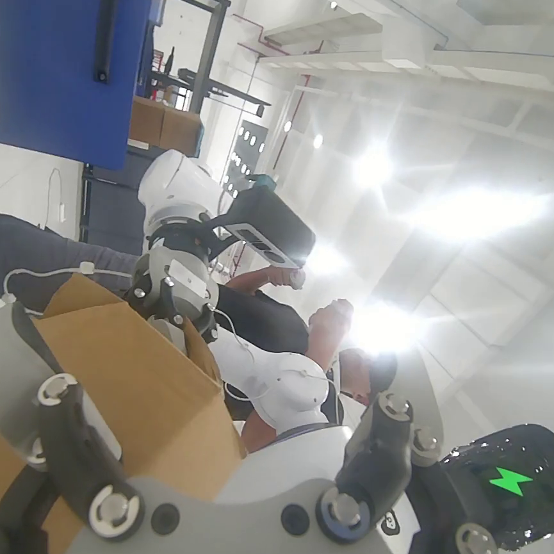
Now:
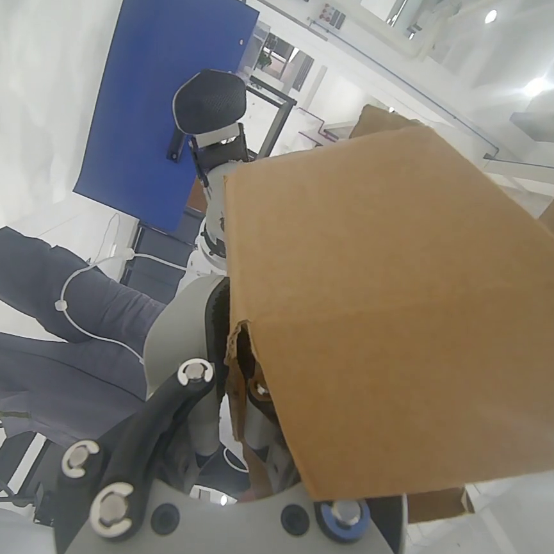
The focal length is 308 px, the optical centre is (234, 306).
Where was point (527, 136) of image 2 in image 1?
[475, 21]
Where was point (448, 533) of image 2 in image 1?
hidden
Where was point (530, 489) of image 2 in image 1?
[498, 368]
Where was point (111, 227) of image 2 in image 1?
[53, 186]
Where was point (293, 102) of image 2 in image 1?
[226, 4]
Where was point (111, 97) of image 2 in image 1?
[14, 15]
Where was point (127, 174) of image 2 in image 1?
[53, 109]
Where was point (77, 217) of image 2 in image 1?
[12, 180]
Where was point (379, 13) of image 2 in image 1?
out of view
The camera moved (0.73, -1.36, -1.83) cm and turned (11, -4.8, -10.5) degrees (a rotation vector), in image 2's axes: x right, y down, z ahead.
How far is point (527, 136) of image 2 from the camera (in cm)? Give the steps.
In image 1: (475, 21)
Lens distortion: too large to triangulate
Depth by eye ≈ 421.4 cm
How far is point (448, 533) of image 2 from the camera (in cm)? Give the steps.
In image 1: hidden, so can't triangulate
Depth by eye ≈ 345.7 cm
